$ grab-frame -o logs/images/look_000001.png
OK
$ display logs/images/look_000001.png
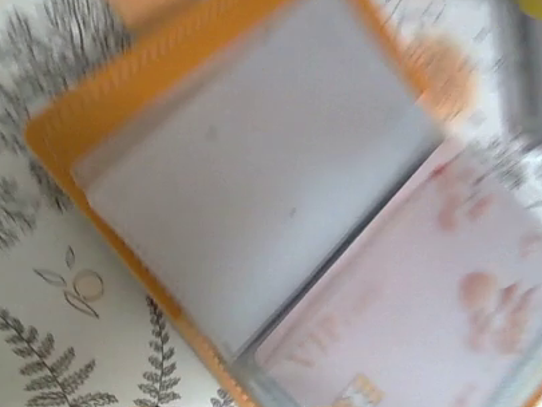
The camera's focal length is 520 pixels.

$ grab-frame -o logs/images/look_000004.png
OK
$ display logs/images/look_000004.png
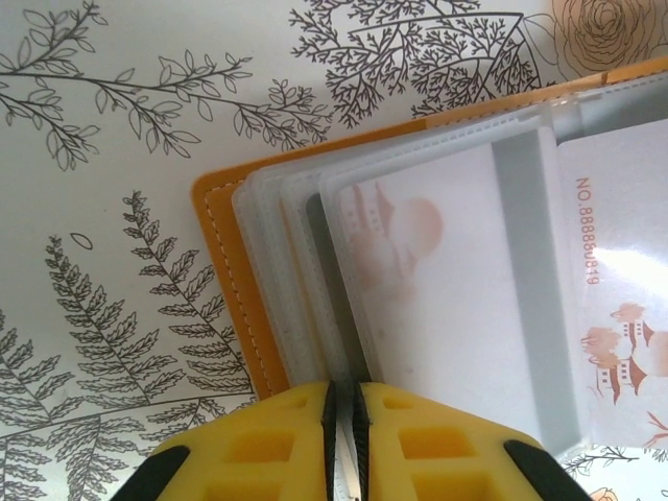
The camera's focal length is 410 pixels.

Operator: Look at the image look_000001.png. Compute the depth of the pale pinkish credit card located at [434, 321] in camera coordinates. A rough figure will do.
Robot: 14 cm
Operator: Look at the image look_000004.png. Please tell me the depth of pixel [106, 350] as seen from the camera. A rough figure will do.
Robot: 10 cm
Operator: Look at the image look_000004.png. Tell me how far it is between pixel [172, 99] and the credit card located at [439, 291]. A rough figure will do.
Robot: 7 cm
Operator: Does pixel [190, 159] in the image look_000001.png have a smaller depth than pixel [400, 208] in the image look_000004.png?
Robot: no
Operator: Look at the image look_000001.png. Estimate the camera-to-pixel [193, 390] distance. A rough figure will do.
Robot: 14 cm
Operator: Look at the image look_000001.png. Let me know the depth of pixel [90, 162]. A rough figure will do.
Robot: 12 cm
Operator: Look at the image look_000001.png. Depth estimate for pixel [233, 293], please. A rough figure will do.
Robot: 13 cm
